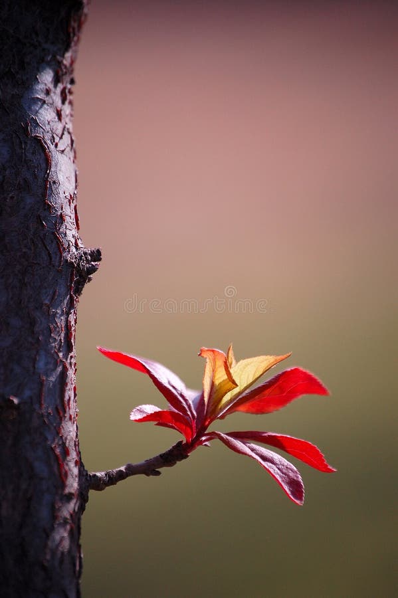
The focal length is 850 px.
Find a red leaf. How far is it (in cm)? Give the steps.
Position in the image: (289, 447)
Edge pixels: (228, 432), (334, 470)
Size in the image = sqrt((334 - 228)**2 + (470 - 432)**2) = 113 px
Real size ~ 3.3 cm
Distance from the camera = focal length * real size / size in the image = 850 * 3.3 / 113 = 24.8 cm
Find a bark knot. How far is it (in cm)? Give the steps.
Position in the image: (84, 267)
Edge pixels: (75, 294), (92, 248)
Size in the image = sqrt((92 - 75)**2 + (294 - 248)**2) = 49 px
Real size ~ 1.4 cm
Distance from the camera = focal length * real size / size in the image = 850 * 1.4 / 49 = 24.3 cm
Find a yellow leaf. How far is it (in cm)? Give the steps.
Position in the image: (249, 374)
Edge pixels: (218, 409), (290, 353)
Size in the image = sqrt((290 - 218)**2 + (409 - 353)**2) = 91 px
Real size ~ 2.8 cm
Distance from the camera = focal length * real size / size in the image = 850 * 2.8 / 91 = 26.2 cm
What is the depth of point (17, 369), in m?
0.230
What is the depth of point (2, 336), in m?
0.231
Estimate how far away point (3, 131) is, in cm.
24.2
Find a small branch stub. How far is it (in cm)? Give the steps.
Position in the image: (137, 468)
Edge pixels: (88, 484), (187, 452)
Size in the image = sqrt((187 - 88)**2 + (484 - 452)**2) = 104 px
Real size ~ 3.1 cm
Distance from the camera = focal length * real size / size in the image = 850 * 3.1 / 104 = 25.3 cm
